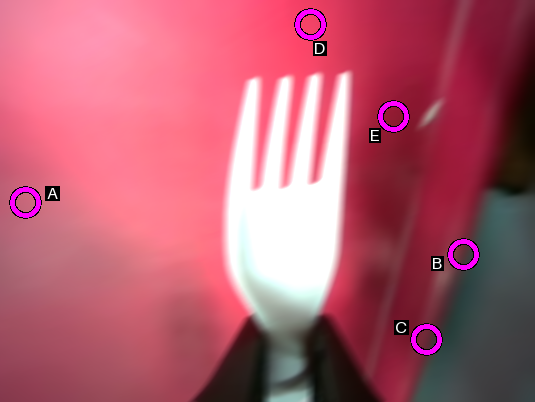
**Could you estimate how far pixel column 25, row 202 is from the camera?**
Approx. 0.154 m.

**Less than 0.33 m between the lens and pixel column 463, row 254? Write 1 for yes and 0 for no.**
1

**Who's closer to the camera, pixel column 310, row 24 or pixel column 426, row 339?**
Pixel column 310, row 24.

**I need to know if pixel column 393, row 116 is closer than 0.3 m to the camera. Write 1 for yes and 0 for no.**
1

